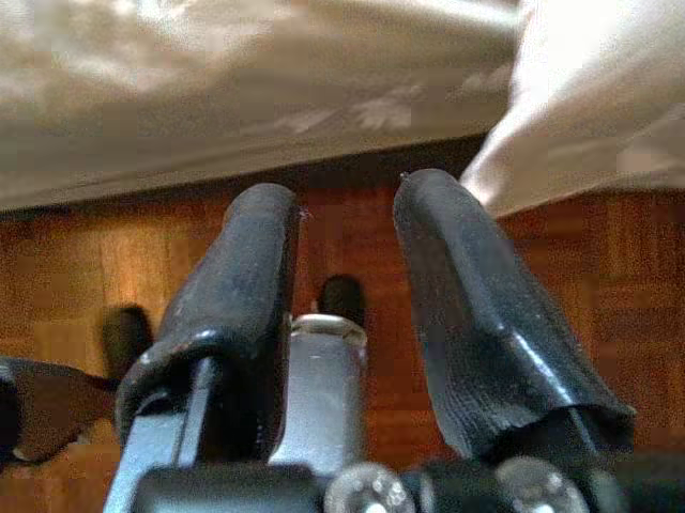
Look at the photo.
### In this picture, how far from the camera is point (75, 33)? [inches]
Approx. 9.8 inches.

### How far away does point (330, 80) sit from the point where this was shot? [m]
Approx. 0.274 metres.

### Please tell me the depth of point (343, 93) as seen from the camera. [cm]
Approx. 29.0 centimetres.

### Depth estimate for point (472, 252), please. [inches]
Approx. 2.6 inches.

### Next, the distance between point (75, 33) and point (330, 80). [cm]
Approx. 15.4 centimetres.

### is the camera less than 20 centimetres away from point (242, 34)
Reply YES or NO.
NO.

